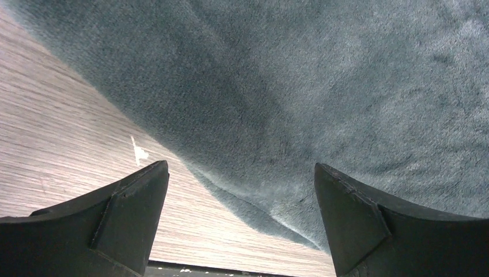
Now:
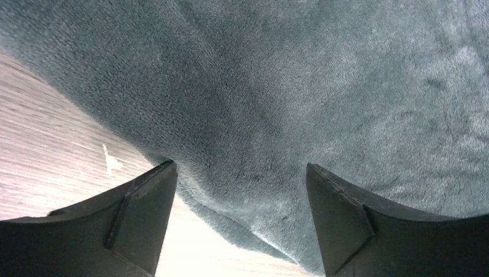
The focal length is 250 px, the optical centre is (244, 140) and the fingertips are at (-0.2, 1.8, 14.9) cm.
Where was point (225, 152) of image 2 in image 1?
[240, 137]
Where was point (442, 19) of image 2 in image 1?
out of view
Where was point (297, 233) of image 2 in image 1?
[315, 215]
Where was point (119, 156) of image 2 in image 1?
[145, 146]
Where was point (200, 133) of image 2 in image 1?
[209, 119]
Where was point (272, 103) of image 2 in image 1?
[282, 89]
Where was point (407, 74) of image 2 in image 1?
[412, 52]
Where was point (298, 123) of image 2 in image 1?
[308, 108]
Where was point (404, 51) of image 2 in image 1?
[407, 30]
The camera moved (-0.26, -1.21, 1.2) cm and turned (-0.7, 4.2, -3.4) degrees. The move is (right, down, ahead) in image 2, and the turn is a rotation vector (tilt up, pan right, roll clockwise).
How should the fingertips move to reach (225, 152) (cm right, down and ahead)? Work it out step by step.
In image 1: (240, 137)
Lens distortion: small
Without the rotation = (240, 137) rotated by (0.7, -4.2, 3.4) degrees = (222, 133)
Parallax in y = 133 - 152 = -19 px
Pixels from centre = 133 - 140 = -7 px
Depth = (focal length * move down - pixels from centre * move ahead) / parallax = (250 * (-1.21) - (-7) * 1.2) / (-19) = (-302.5 - (-8.4)) / (-19) = -294.1 / (-19) = 15.5 cm
Right of the camera = (x - centre x) * depth / focal length = (225 - 244) * 15.5 / 250 = -1.2 cm
Down from the camera = (y - centre y) * depth / focal length = (152 - 140) * 15.5 / 250 = 0.7 cm
Offset = (right, down, depth) - fingertips = (-1.2, 0.7, 15.5) - (-0.2, 1.8, 14.9) = (-1.0, -1.1, 0.6) cm
Between the fingers? maybe
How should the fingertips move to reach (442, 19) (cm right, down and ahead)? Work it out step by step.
In image 1: out of view, so can't triangulate
Depth by eye: about 15.4 cm
Right of the camera: about 12.4 cm
Down from the camera: about -7.5 cm
Offset = (right, down, depth) - fingertips = (12.4, -7.5, 15.4) - (-0.2, 1.8, 14.9) = (12.6, -9.3, 0.5) cm
Between the fingers? no
